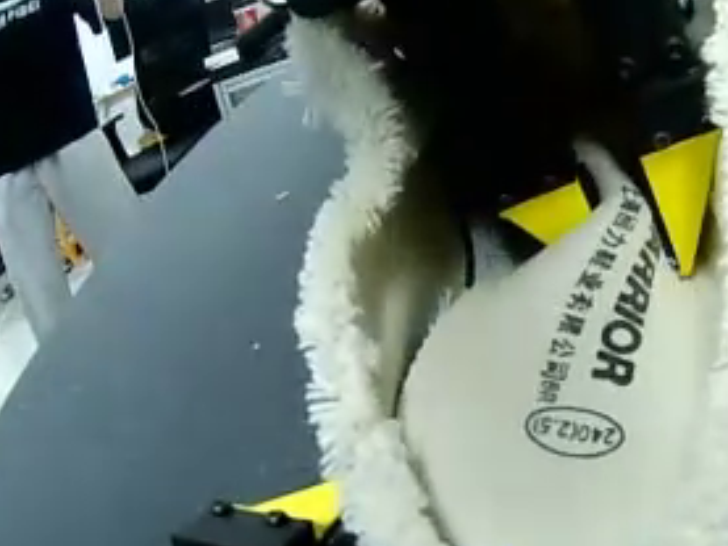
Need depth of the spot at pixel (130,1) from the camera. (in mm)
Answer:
2299 mm
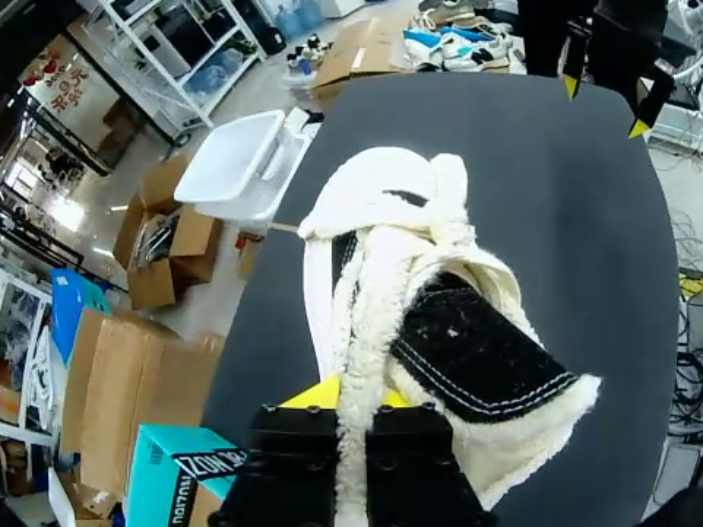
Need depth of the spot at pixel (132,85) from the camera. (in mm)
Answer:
2029 mm
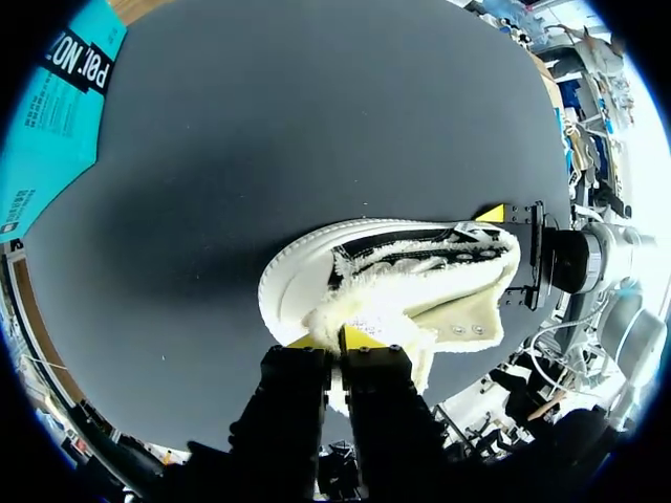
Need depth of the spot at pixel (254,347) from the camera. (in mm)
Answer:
186 mm
